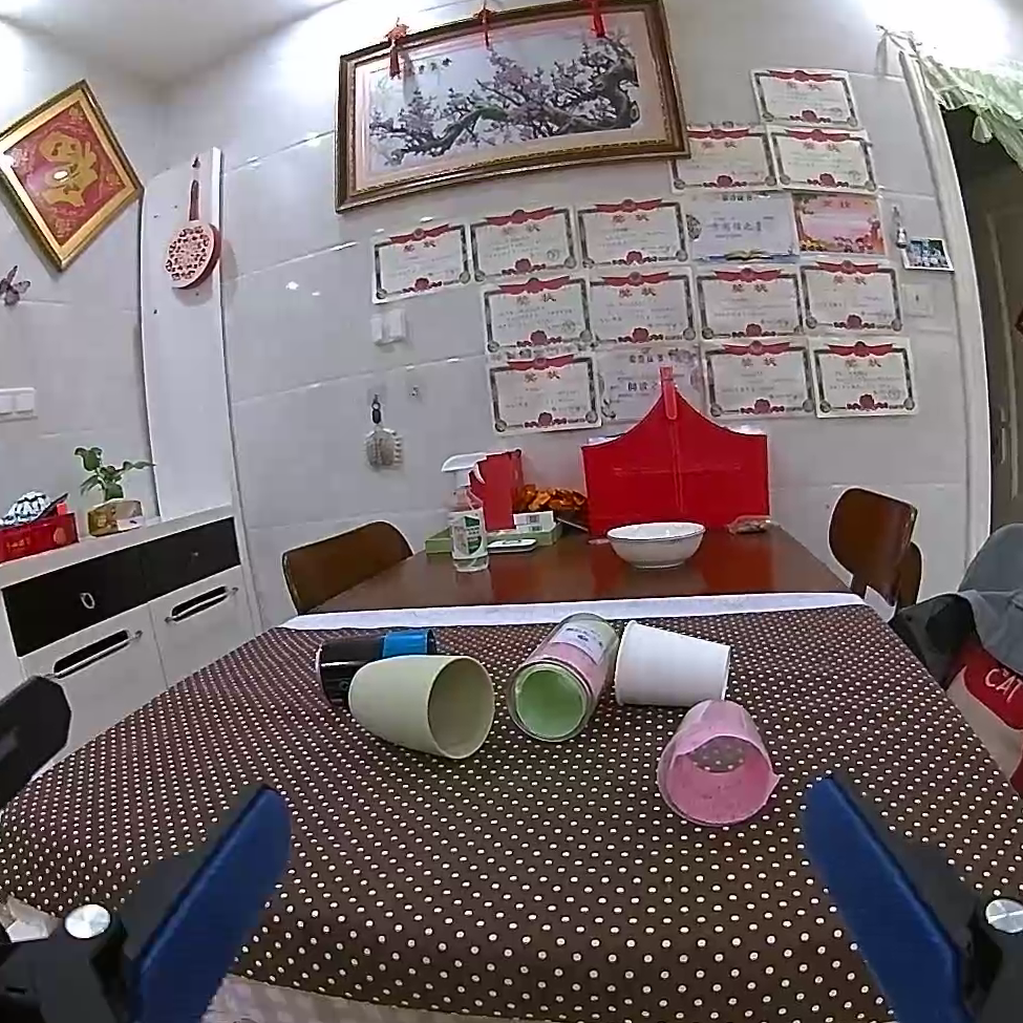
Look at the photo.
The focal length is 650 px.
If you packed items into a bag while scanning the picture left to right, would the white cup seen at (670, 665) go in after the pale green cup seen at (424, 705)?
Yes
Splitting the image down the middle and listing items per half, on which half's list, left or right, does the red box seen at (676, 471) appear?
Right
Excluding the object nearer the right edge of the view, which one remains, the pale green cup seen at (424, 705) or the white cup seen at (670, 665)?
The pale green cup
